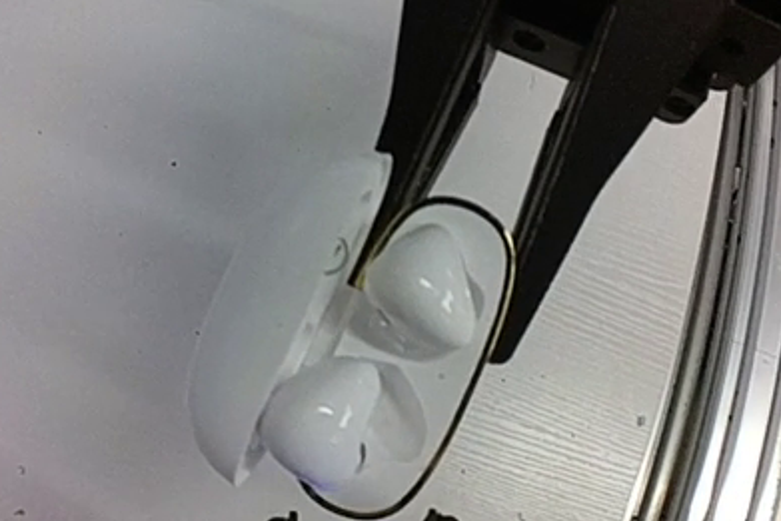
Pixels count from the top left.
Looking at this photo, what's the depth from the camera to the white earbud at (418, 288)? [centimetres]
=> ~9.5 centimeters.
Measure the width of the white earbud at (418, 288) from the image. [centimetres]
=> ~1.5 centimeters.
